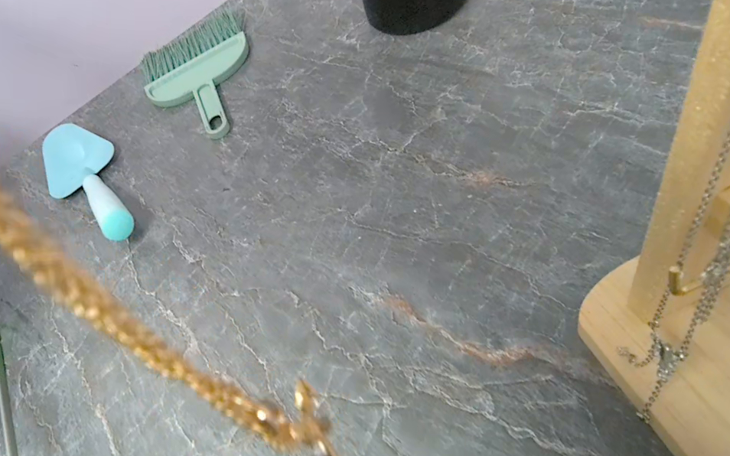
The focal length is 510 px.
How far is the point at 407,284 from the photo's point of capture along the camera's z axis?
319 mm

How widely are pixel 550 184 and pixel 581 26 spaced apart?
14.4cm

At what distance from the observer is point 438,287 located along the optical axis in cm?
31.3

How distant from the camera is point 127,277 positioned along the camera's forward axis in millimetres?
371

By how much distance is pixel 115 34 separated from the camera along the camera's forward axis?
563mm

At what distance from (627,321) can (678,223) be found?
0.07 metres

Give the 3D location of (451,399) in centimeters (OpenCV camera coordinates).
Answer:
(4.0, 7.9, 27.6)

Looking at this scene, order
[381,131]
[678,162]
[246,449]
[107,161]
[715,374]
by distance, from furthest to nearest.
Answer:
[107,161] > [381,131] > [246,449] > [715,374] > [678,162]

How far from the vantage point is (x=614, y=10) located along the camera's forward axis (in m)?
0.42

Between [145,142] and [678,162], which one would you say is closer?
[678,162]

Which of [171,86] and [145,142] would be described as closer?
[145,142]

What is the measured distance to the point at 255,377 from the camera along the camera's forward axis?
0.992ft

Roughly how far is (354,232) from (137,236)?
18.2cm

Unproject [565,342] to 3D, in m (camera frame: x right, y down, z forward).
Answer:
(0.095, 0.052, 0.283)

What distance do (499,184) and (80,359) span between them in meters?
0.30

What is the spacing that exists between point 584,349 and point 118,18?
56.1 centimetres

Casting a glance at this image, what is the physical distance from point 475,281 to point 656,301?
87 mm

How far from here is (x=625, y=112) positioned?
35.8 centimetres

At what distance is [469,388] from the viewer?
0.911ft

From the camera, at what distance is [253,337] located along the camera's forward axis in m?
0.32

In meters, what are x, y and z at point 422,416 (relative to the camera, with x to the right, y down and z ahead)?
(0.026, 0.087, 0.273)

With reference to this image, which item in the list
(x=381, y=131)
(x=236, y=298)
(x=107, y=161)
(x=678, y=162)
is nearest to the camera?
(x=678, y=162)

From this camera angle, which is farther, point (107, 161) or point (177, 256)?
point (107, 161)
